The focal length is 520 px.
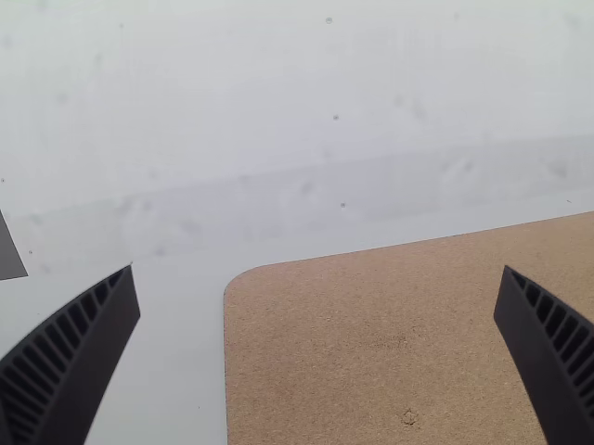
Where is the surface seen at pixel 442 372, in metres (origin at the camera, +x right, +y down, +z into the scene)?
(0.086, 0.100, 0.342)

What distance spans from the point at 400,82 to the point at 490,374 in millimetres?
497

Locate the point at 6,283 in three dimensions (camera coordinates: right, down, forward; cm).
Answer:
(-35.3, 5.8, 46.8)

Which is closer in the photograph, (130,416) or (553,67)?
(130,416)

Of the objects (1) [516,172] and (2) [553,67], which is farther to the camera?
(1) [516,172]

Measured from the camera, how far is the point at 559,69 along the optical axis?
72.4 centimetres

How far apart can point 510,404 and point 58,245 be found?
0.762 m

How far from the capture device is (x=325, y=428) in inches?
12.32

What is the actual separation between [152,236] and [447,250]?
52.6 cm

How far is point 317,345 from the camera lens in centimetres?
37.7

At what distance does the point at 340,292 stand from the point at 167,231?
1.536ft

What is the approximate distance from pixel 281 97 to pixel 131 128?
0.228 meters

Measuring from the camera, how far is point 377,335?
379mm

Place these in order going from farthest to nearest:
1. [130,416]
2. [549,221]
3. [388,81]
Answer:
[388,81] → [549,221] → [130,416]

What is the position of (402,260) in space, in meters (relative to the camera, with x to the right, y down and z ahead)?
(0.073, 0.025, 0.453)

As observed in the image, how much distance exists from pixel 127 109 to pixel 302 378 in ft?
1.679

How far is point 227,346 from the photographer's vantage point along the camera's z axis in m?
0.383

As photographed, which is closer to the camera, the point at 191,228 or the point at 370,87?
the point at 370,87

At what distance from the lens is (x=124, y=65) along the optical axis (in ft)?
2.115

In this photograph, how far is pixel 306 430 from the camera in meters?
0.313

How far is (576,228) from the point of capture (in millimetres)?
466

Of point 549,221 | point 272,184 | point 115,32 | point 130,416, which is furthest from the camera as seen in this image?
point 272,184

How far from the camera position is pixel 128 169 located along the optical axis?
736 millimetres
